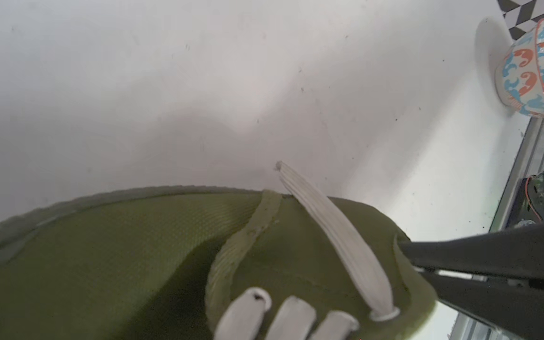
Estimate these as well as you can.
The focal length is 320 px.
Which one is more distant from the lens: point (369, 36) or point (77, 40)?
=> Point (369, 36).
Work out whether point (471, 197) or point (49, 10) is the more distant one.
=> Point (471, 197).
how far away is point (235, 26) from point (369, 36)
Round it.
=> 14 cm.
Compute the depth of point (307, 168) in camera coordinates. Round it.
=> 23 cm.
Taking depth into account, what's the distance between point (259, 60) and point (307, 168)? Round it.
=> 8 cm.
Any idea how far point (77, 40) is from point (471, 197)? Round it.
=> 40 cm.
